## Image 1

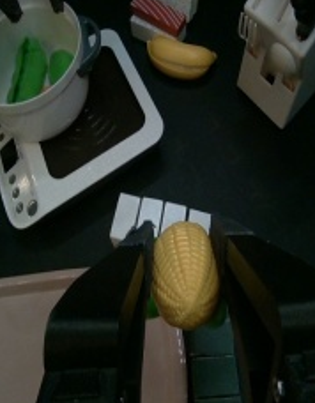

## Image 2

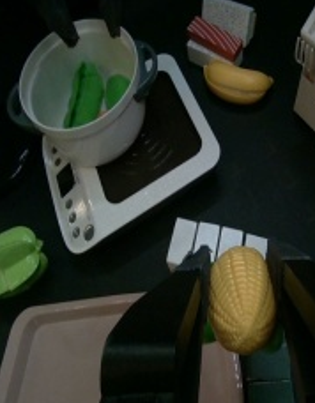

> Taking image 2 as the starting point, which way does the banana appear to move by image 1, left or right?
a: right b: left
b
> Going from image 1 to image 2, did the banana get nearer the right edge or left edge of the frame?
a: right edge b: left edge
a
